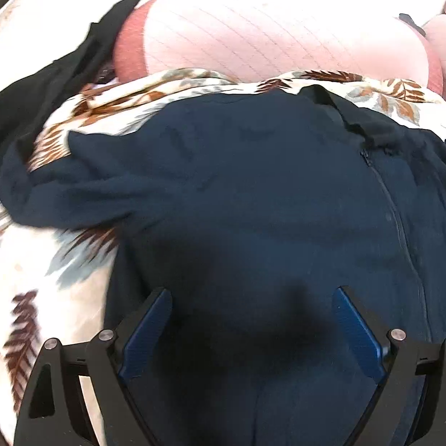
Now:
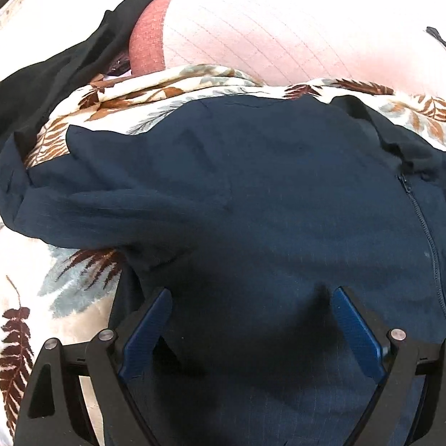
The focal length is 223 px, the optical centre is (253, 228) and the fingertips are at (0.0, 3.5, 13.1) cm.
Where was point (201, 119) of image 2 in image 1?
[181, 118]
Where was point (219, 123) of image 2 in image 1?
[197, 120]
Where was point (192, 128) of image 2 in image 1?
[174, 126]
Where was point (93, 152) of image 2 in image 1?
[90, 152]
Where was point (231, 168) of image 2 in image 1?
[208, 157]
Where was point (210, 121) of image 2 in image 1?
[189, 119]
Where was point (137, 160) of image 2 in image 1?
[129, 157]
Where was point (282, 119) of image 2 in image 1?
[253, 112]
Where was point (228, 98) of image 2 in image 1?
[204, 97]
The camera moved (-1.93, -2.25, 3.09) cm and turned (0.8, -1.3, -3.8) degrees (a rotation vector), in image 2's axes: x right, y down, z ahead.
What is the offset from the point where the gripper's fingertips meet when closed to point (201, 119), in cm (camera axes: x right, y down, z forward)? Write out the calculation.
Same point in image 1: (181, 118)
Lens distortion: too large to triangulate
Estimated depth: about 18.3 cm
Right of the camera: about -4.8 cm
Down from the camera: about -10.0 cm
From the fingertips = (right, down, depth) - fingertips = (-4.8, -10.0, 18.3) - (0.0, 3.5, 13.1) = (-4.8, -13.5, 5.2) cm
Between the fingers? no
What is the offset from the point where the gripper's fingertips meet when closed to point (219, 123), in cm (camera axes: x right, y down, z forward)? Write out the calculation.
Same point in image 1: (197, 120)
Lens distortion: too large to triangulate
Estimated depth: about 18.4 cm
Right of the camera: about -3.1 cm
Down from the camera: about -9.5 cm
From the fingertips = (right, down, depth) - fingertips = (-3.1, -9.5, 18.4) - (0.0, 3.5, 13.1) = (-3.1, -13.0, 5.3) cm
Between the fingers? no
